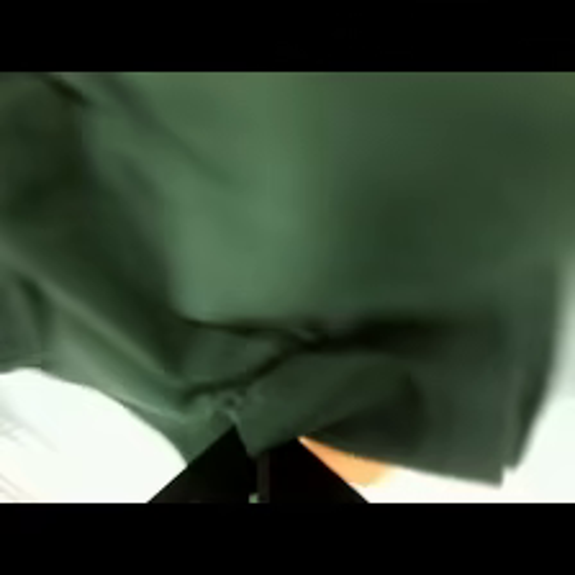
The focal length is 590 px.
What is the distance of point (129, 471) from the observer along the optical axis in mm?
325

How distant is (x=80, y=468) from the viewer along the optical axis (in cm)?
37.6

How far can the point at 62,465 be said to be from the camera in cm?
39.7

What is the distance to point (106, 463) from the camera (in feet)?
1.123
